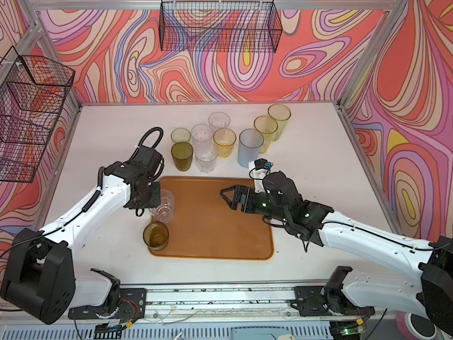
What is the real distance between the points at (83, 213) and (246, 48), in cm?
84.4
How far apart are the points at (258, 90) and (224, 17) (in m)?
0.373
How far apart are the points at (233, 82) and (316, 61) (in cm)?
33.6
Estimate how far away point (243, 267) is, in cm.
81.7
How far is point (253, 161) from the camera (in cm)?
77.1
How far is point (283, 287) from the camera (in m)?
0.788
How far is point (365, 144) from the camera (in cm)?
112.8
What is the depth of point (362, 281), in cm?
60.7
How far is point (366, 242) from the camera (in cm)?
50.9
